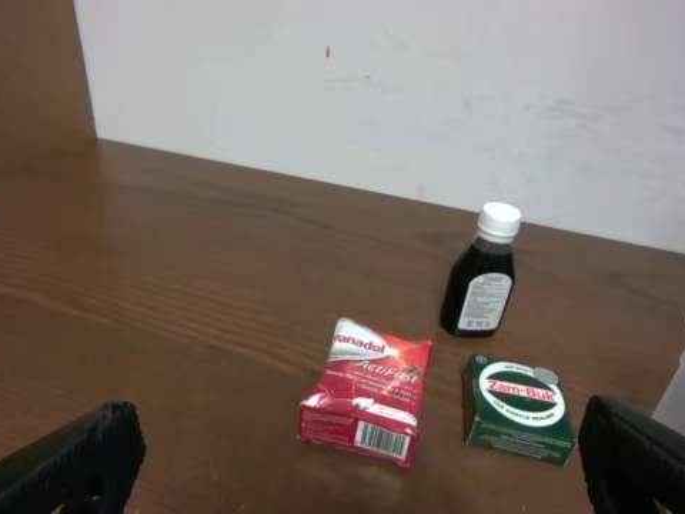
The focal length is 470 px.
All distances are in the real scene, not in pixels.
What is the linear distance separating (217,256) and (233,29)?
1.006 ft

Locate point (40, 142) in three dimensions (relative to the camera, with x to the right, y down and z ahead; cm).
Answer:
(-40.5, -15.4, 62.4)

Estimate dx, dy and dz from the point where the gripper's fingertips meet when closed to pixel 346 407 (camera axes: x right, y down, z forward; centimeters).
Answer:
(0.1, 5.3, 17.2)

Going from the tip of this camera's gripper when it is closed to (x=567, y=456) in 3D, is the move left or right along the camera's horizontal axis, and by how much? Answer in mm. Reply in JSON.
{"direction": "right", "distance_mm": 42}

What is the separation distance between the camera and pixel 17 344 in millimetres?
334

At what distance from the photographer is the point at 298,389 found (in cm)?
32.2

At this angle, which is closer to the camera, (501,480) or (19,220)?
(501,480)

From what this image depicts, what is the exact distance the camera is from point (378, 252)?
49.5cm

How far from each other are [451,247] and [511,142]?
152 millimetres

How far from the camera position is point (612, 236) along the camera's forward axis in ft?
1.869

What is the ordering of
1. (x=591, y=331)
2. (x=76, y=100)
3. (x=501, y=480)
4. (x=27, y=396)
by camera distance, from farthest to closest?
(x=76, y=100) → (x=591, y=331) → (x=27, y=396) → (x=501, y=480)

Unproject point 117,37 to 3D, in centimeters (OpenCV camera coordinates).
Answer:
(-30.2, -29.5, 62.4)

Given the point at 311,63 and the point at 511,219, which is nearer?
the point at 511,219

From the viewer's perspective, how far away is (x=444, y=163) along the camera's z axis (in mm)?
585

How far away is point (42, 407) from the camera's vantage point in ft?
0.953

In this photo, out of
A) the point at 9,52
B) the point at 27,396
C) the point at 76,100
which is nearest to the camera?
the point at 27,396

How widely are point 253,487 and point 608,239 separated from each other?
521mm

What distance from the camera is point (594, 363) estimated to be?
1.221ft

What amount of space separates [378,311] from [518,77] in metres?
0.318

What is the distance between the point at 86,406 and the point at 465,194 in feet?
1.561

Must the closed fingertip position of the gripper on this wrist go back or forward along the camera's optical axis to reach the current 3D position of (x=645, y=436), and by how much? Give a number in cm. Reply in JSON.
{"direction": "back", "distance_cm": 2.6}

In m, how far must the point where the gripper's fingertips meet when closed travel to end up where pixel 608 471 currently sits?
0.047

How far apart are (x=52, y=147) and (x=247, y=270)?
0.404 metres

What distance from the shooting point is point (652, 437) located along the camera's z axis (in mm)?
68

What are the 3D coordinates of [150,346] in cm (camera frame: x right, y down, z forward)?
(-14.2, 6.6, 34.5)

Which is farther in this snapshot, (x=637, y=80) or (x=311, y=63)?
(x=311, y=63)

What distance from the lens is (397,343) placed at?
1.033 feet
